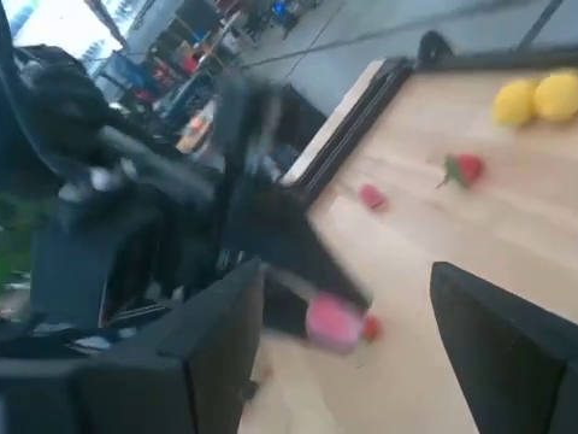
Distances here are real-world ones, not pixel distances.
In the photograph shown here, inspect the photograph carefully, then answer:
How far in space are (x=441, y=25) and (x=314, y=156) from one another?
246.0 cm

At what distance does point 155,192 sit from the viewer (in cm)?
20.0

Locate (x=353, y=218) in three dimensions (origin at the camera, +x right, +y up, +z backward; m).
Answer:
(0.094, -0.003, -0.559)

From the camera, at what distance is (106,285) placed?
0.181m

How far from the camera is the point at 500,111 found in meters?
0.392

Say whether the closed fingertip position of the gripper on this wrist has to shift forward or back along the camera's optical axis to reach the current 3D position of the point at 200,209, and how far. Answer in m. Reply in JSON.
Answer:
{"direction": "forward", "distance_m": 0.098}

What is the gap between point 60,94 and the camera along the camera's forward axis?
0.198 meters

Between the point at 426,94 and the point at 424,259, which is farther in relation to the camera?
the point at 426,94

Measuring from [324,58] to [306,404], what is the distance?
4.235 metres

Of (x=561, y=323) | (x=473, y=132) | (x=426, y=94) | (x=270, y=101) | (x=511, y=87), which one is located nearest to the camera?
(x=561, y=323)

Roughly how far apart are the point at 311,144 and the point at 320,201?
0.690 feet

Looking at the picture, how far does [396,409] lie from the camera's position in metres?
0.335

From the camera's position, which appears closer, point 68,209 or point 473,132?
point 68,209

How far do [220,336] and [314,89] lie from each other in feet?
12.917

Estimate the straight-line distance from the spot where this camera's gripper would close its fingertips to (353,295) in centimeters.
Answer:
8.8

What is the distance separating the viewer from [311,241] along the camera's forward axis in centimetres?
19.4

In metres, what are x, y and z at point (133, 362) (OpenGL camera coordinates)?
(-0.022, -0.021, -0.057)

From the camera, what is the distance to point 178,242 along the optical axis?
0.209 metres

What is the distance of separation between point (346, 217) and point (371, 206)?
0.178 feet

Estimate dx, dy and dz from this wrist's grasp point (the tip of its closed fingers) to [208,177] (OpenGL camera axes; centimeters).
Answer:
(-6.0, 3.9, -9.8)

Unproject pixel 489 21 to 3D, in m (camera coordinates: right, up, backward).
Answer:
(1.188, 1.160, -2.206)

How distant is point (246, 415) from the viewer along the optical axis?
0.506 m

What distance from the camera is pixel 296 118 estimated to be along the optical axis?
8.91 inches

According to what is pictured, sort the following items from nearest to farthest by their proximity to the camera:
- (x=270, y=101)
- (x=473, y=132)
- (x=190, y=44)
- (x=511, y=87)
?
1. (x=270, y=101)
2. (x=511, y=87)
3. (x=473, y=132)
4. (x=190, y=44)

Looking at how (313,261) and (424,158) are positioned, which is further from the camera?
(424,158)

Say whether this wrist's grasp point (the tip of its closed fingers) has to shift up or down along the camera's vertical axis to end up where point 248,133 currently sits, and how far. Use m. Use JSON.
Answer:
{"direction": "up", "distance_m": 0.059}

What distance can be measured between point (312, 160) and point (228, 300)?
0.683 m
